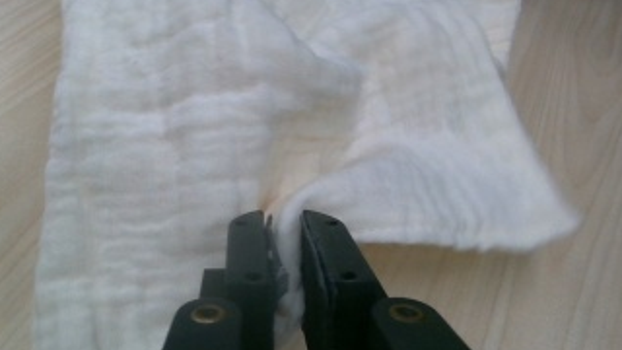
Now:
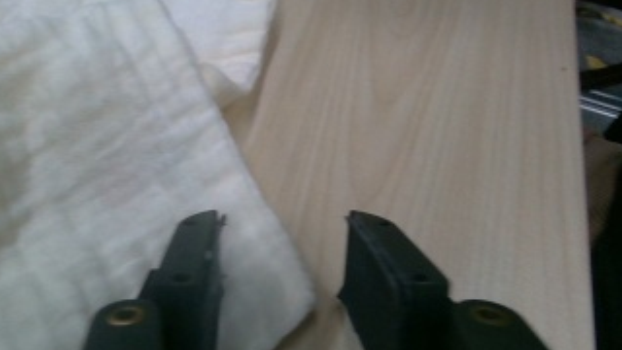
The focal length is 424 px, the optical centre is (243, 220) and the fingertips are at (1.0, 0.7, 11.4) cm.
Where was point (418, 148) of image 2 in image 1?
[618, 157]
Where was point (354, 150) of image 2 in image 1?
[568, 147]
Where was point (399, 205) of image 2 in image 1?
[604, 192]
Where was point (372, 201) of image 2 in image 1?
[583, 185]
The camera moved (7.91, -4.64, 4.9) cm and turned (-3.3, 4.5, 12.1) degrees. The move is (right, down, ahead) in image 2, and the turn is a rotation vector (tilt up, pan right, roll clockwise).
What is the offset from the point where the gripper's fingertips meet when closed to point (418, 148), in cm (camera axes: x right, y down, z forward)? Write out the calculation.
In image 1: (618, 157)
Lens distortion: small
With the camera's turn undone = (618, 157) rotated by (3.3, -4.5, -12.1) degrees = (545, 66)
Parallax in x = 545 - 418 = 127 px
Pixels from centre = 545 - 243 = 302 px
Depth = (focal length × move right - pixels from centre × move ahead) / parallax = (424 × 7.91 - 302 × 4.9) / 127 = (3353.84 - 1479.8) / 127 = 1874.04 / 127 = 14.8 cm
Right of the camera = (x - centre x) × depth / focal length = (418 - 243) × 14.8 / 424 = 6.1 cm
Down from the camera = (y - centre y) × depth / focal length = (148 - 220) × 14.8 / 424 = -2.5 cm
From the fingertips = (right, down, depth) - fingertips = (6.1, -2.5, 14.8) - (1.0, 0.7, 11.4) = (5.1, -3.2, 3.4) cm
Would the fingertips close on that exact spot? no
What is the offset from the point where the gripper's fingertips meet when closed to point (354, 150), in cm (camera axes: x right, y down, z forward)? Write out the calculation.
In image 1: (568, 147)
Lens distortion: small
With the camera's turn undone = (568, 147) rotated by (3.3, -4.5, -12.1) degrees = (499, 65)
Parallax in x = 499 - 354 = 145 px
Pixels from centre = 499 - 243 = 256 px
Depth = (focal length × move right - pixels from centre × move ahead) / parallax = (424 × 7.91 - 256 × 4.9) / 145 = (3353.84 - 1254.4) / 145 = 2099.44 / 145 = 14.5 cm
Right of the camera = (x - centre x) × depth / focal length = (354 - 243) × 14.5 / 424 = 3.8 cm
Down from the camera = (y - centre y) × depth / focal length = (150 - 220) × 14.5 / 424 = -2.4 cm
From the fingertips = (right, down, depth) - fingertips = (3.8, -2.4, 14.5) - (1.0, 0.7, 11.4) = (2.8, -3.1, 3.1) cm
Would the fingertips close on that exact spot? no
